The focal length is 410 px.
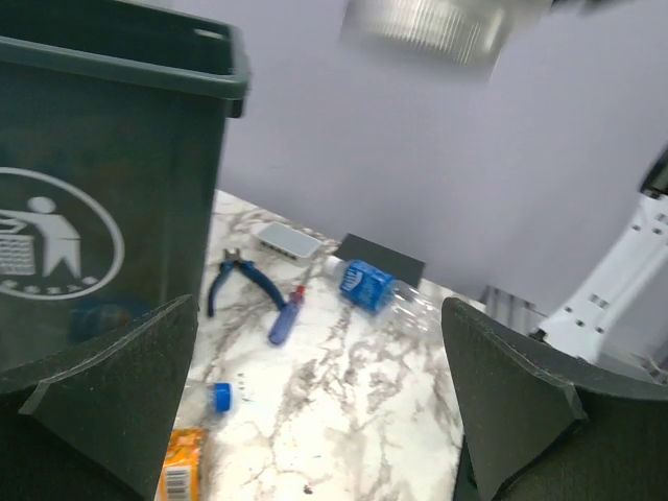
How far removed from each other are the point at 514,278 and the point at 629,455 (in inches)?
29.41

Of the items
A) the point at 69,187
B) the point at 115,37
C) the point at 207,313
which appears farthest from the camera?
the point at 207,313

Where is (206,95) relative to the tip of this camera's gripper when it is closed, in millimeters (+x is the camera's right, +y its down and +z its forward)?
(-83, -129, 130)

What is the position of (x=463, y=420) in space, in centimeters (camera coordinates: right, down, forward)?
(3.9, 5.0, 12.4)

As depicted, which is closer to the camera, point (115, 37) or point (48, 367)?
point (48, 367)

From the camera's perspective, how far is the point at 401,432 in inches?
19.10

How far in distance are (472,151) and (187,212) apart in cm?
50.0

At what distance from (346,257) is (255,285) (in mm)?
169

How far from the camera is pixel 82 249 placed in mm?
340

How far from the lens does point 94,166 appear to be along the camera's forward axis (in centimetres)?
29.7

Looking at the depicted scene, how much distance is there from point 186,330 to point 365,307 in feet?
1.68

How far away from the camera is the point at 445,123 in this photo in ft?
2.20

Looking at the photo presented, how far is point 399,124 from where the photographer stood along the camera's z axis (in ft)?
2.29

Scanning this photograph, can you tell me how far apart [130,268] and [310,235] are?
45.5 centimetres

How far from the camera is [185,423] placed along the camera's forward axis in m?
0.43

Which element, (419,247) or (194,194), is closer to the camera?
(194,194)

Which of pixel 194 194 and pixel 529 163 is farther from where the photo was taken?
pixel 529 163

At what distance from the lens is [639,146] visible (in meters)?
0.59

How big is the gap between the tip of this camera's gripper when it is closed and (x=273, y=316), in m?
0.46

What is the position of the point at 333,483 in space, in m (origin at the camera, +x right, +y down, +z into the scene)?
(-0.004, 0.234, 0.417)

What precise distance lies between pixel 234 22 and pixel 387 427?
2.334 ft

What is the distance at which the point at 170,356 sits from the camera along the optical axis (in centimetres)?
12.5

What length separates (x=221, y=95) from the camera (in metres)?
0.28

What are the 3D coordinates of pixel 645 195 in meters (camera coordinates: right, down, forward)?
(0.323, -0.063, 0.424)

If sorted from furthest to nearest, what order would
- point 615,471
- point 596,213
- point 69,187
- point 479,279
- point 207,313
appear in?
point 479,279
point 596,213
point 207,313
point 69,187
point 615,471

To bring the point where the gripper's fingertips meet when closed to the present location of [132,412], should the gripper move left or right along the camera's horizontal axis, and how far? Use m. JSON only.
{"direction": "left", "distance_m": 0.045}

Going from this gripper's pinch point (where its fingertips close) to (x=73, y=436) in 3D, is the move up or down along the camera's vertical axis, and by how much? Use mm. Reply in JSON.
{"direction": "down", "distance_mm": 17}
